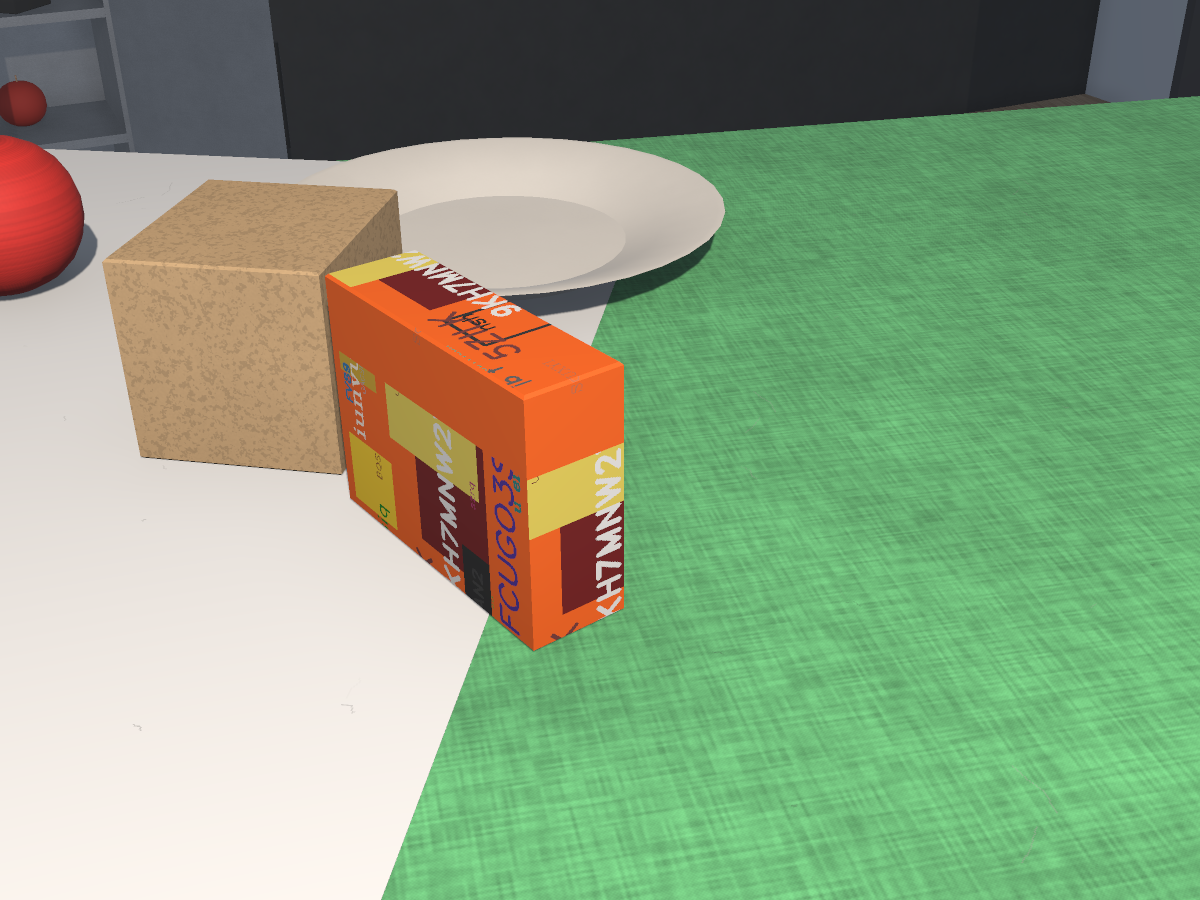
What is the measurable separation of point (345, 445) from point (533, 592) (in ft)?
0.299

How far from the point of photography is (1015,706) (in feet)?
1.066

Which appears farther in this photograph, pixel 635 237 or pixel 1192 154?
pixel 1192 154

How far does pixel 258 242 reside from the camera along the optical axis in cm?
40.7

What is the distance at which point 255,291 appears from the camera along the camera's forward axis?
1.289 ft

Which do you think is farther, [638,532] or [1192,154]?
[1192,154]

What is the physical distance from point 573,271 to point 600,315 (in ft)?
0.115

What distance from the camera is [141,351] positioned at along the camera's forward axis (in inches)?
16.13

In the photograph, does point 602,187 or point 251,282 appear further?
point 602,187

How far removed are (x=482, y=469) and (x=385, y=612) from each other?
2.05 inches

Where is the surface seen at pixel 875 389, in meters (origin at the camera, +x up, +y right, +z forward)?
(0.020, 0.092, 0.466)

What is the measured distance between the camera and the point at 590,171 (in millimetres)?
628

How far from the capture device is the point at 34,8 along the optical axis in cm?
208.3

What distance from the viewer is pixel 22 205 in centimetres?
50.9

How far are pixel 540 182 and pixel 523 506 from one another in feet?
1.090

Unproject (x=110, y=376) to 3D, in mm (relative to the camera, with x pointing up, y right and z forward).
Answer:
(25, -168, 479)

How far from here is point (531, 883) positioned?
0.279 metres
